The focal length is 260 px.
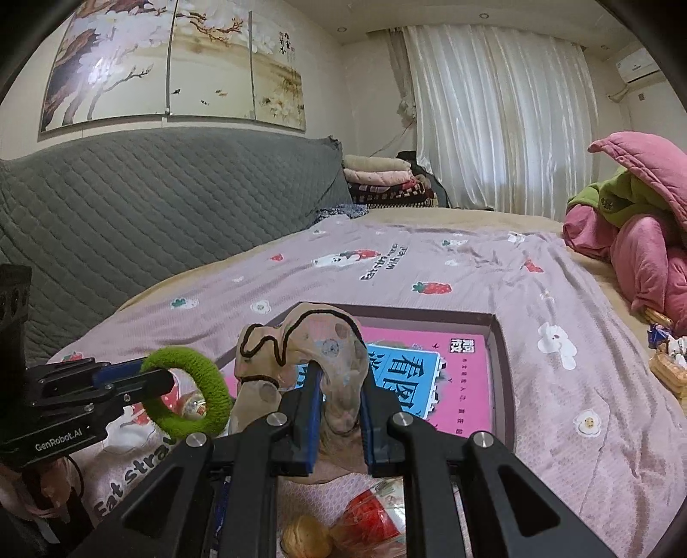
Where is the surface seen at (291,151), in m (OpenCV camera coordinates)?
(-0.277, -0.832, 1.290)

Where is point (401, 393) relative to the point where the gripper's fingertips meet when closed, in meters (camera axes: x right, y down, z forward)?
(0.058, 0.054, 0.112)

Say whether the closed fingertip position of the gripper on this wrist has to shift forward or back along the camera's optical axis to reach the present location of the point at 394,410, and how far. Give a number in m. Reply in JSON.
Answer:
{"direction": "back", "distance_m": 0.044}

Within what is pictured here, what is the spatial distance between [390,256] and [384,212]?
1.01 m

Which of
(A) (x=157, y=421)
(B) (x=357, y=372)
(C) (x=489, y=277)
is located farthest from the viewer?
(C) (x=489, y=277)

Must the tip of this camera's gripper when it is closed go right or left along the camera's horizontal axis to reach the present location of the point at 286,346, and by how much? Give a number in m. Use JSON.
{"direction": "left", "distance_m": 0.024}

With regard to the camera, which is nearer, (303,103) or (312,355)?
(312,355)

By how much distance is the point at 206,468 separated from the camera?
2.17 inches

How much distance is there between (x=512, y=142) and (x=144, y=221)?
114.34 inches

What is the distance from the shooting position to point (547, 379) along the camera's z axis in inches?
8.24

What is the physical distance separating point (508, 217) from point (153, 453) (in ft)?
5.24

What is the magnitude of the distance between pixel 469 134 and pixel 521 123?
606 mm

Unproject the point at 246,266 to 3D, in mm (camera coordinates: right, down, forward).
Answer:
(-272, -96, 717)

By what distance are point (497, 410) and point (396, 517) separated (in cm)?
14.1

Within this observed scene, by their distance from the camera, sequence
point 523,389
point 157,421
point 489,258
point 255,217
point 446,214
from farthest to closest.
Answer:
point 446,214 > point 255,217 > point 489,258 > point 523,389 > point 157,421

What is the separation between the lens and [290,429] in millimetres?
75

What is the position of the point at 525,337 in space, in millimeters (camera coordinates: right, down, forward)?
(249, 49, 290)

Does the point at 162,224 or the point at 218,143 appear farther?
the point at 218,143

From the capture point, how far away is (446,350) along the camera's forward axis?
0.30 m

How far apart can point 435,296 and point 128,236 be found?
81.8cm

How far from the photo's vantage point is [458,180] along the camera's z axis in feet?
7.45

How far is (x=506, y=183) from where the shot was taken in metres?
2.08

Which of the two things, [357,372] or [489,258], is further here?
[489,258]

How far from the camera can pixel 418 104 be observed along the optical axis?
205.6cm

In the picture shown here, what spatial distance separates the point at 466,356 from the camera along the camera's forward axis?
0.909 feet

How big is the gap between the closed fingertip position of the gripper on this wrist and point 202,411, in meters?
0.14

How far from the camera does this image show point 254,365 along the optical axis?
0.365 ft
